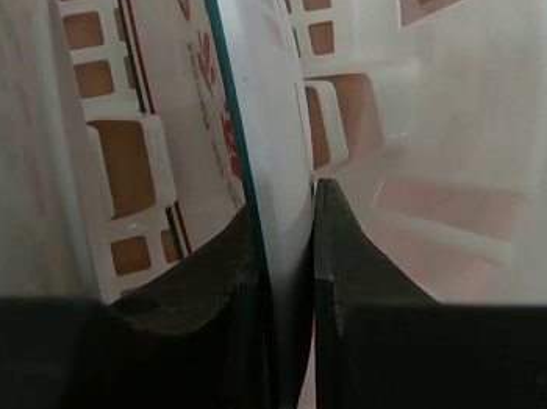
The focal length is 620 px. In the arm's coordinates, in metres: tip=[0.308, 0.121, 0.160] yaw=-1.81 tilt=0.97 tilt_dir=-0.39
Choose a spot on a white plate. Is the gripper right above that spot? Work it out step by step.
White plate: pixel (228, 50)
Spot straight below the gripper: (249, 181)
Offset right in the picture ≈ -0.021 m
Offset up in the picture ≈ 0.023 m
Picture right, in the arm's axes = (cos(yaw), sin(yaw)) = (cos(-1.81), sin(-1.81)) = (-0.237, -0.972)
Picture up, in the arm's axes = (-sin(yaw), cos(yaw)) = (0.972, -0.237)
Move = offset right × picture right + offset up × picture up = -0.021 × (-0.237, -0.972) + 0.023 × (0.972, -0.237) = (0.027, 0.015) m
Target = tip + move = (0.308, 0.121) + (0.027, 0.015) = (0.335, 0.136) m
Distance to move = √(0.027² + 0.015²) = 0.031 m
Lined up (within 0.02 m)? 0.031 ≥ 0.02, so no
